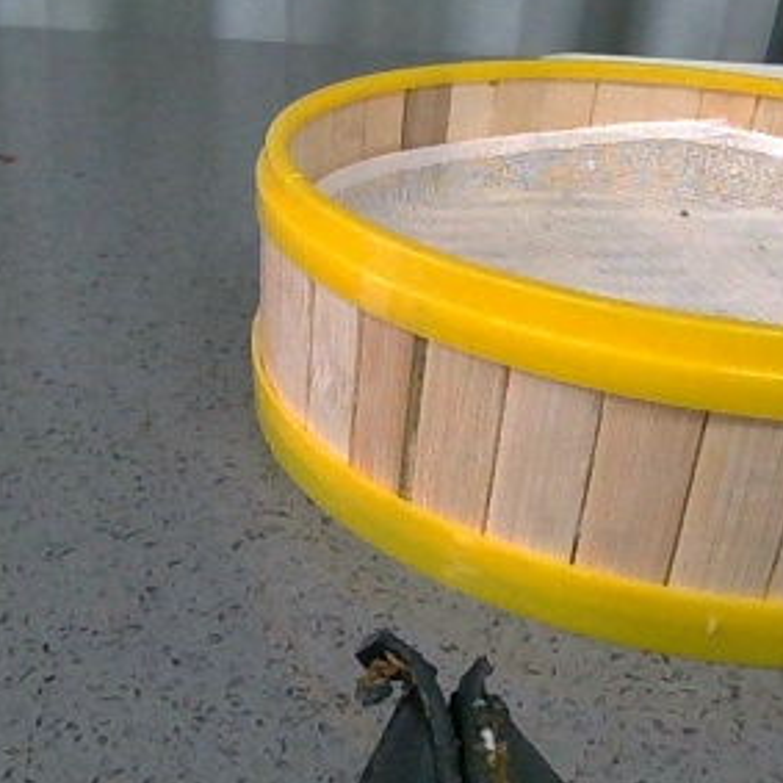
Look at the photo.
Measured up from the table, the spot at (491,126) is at 2 inches.
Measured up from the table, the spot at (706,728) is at 0 inches.
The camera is 5 inches above the table.
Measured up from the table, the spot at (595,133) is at 2 inches.
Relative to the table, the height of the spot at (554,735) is 0 inches.
